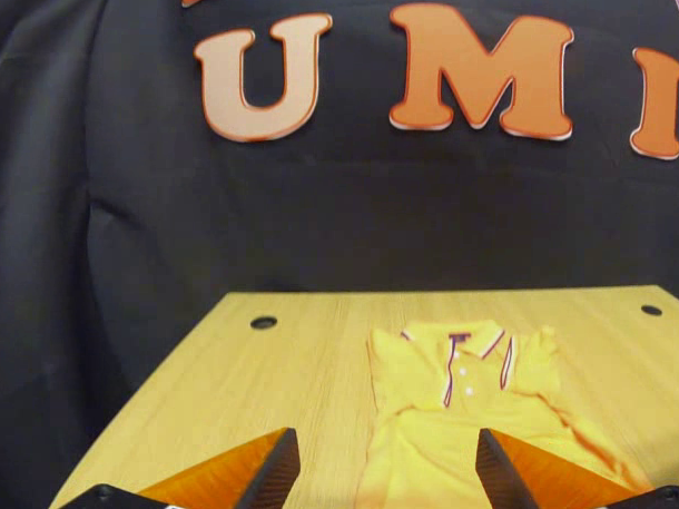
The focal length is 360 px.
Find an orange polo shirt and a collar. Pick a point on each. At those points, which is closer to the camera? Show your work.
Orange polo shirt: pixel (464, 377), depth ~ 48.4 cm
Collar: pixel (484, 332), depth ~ 58.7 cm
Depths: 48.4 < 58.7
Closer to the camera: orange polo shirt
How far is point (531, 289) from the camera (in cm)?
79.7
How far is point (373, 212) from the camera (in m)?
0.721
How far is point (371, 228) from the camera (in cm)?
73.8
